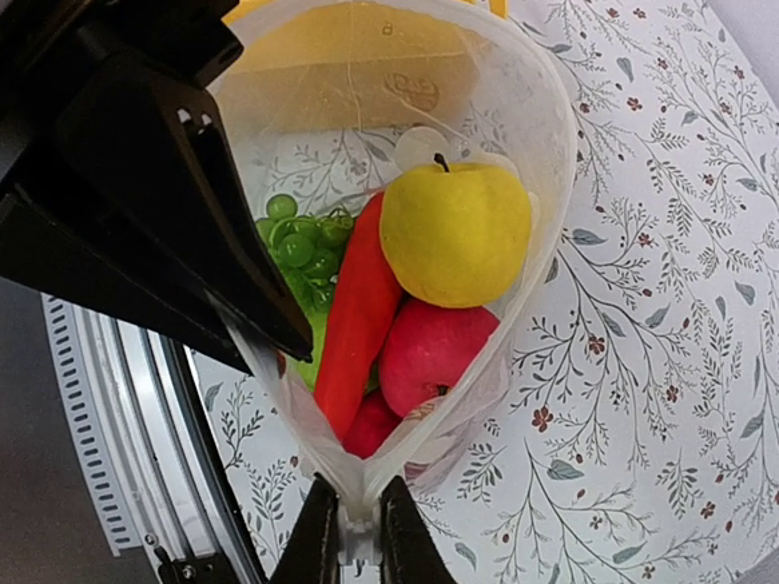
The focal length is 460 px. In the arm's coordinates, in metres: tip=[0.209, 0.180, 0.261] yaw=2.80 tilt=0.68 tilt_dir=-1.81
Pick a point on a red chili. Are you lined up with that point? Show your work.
Red chili: pixel (368, 296)
Spot straight below the gripper: (359, 493)
Gap right in the image ≈ -0.004 m
Gap up in the image ≈ 0.064 m
Image right, in the arm's axes = (cos(yaw), sin(yaw)) = (cos(2.80), sin(2.80)) = (-0.942, 0.335)
Image up, in the arm's axes = (-sin(yaw), cos(yaw)) = (-0.335, -0.942)
Move = gap right · image right + gap up · image up = -0.004 · (-0.942, 0.335) + 0.064 · (-0.335, -0.942) = (-0.018, -0.062) m
Target = tip + move = (0.209, 0.180) + (-0.018, -0.062) = (0.191, 0.118) m
Distance to move = √((-0.018)² + (-0.062)²) = 0.065 m
Lined up (within 0.02 m)? 0.065 ≥ 0.02, so no
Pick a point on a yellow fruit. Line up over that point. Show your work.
Yellow fruit: pixel (456, 226)
Spot straight below the gripper: (359, 493)
Gap right in the image ≈ 0.037 m
Gap up in the image ≈ 0.087 m
Image right, in the arm's axes = (cos(yaw), sin(yaw)) = (cos(2.80), sin(2.80)) = (-0.942, 0.335)
Image up, in the arm's axes = (-sin(yaw), cos(yaw)) = (-0.335, -0.942)
Move = gap right · image right + gap up · image up = 0.037 · (-0.942, 0.335) + 0.087 · (-0.335, -0.942) = (-0.064, -0.070) m
Target = tip + move = (0.209, 0.180) + (-0.064, -0.070) = (0.145, 0.110) m
Distance to move = √((-0.064)² + (-0.070)²) = 0.095 m
Lined up before the move (within 0.02 m)? 0.095 ≥ 0.02, so no
